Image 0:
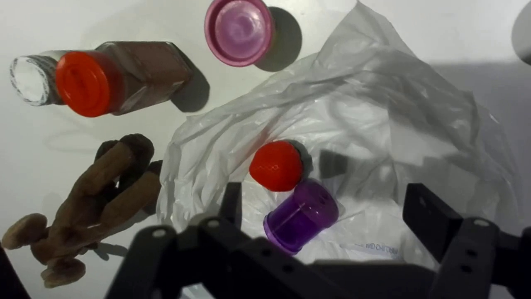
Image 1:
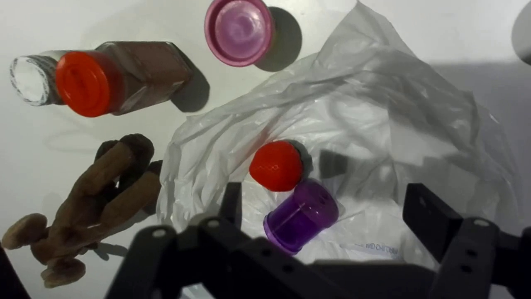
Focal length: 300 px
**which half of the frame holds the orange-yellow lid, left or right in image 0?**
Left

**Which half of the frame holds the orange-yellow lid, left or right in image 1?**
Left

